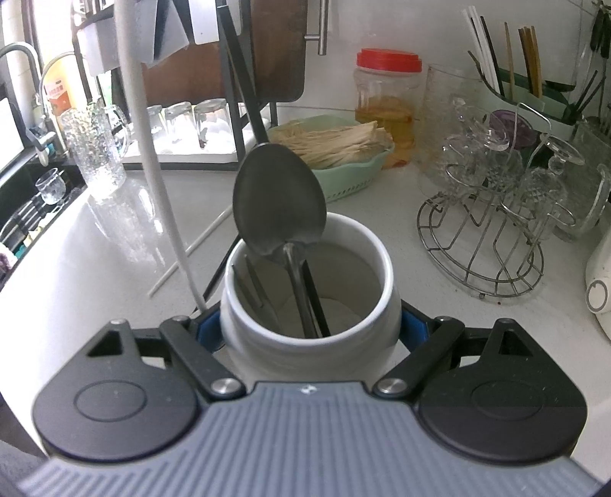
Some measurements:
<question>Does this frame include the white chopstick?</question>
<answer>yes</answer>
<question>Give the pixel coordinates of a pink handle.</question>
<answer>There isn't a pink handle in this view.</answer>
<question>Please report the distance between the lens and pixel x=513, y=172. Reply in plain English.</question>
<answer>Looks like 244mm.</answer>
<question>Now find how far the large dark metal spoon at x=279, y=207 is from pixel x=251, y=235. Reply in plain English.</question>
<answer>Roughly 15mm in a straight line.</answer>
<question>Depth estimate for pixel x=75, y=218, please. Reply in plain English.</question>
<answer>It's 343mm away.</answer>
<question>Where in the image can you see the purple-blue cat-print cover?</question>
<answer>The camera can't see the purple-blue cat-print cover from here.</answer>
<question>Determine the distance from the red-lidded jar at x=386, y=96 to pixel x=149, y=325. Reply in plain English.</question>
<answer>About 389mm, straight-line.</answer>
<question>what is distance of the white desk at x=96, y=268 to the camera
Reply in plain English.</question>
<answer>Close to 270mm.</answer>
